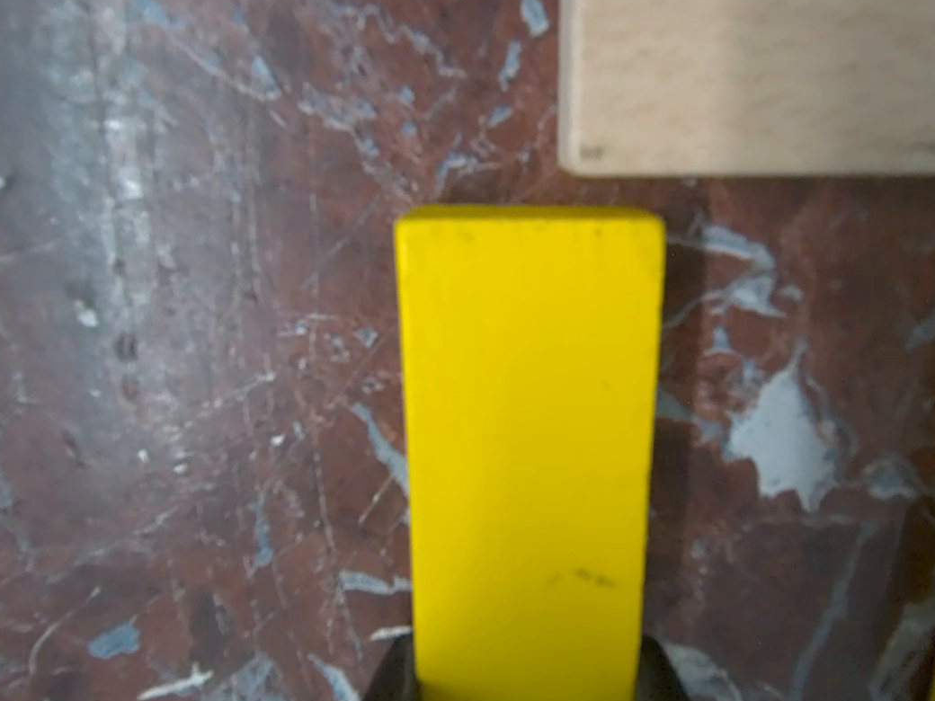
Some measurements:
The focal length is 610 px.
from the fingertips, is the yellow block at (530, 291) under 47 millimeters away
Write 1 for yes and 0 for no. 0
